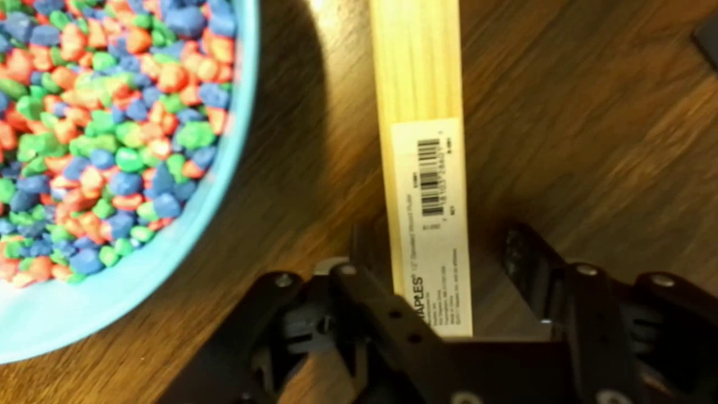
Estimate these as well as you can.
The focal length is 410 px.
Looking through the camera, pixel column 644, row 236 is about 169 millimeters away.
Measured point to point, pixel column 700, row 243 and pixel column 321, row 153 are 159 millimeters apart.
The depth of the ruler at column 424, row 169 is 156 millimeters.
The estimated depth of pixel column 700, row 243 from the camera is 169 millimeters.
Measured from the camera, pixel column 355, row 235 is 149 millimeters away.
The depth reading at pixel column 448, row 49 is 145 millimeters.
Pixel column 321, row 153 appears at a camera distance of 161 millimeters.
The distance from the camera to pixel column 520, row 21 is 148 millimeters.
